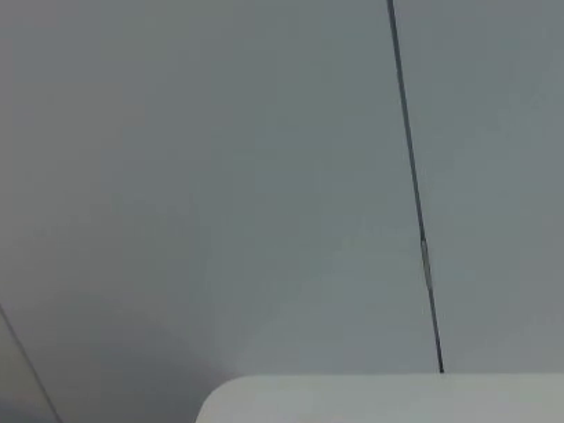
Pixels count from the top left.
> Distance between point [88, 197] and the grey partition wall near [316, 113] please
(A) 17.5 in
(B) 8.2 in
B
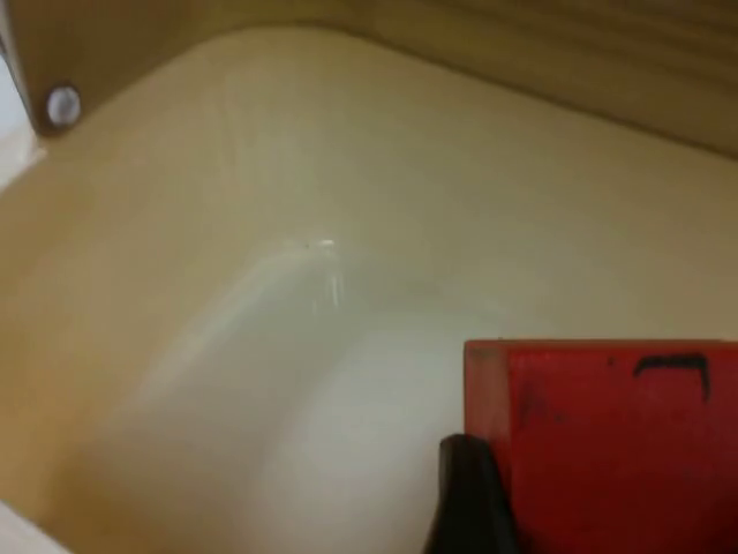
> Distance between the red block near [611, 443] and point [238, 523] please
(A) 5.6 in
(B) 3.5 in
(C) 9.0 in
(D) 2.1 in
C
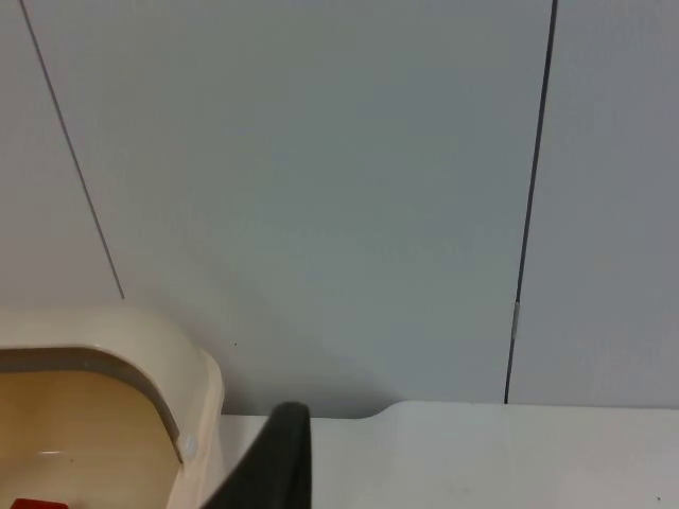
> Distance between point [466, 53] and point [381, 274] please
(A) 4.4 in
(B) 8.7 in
B
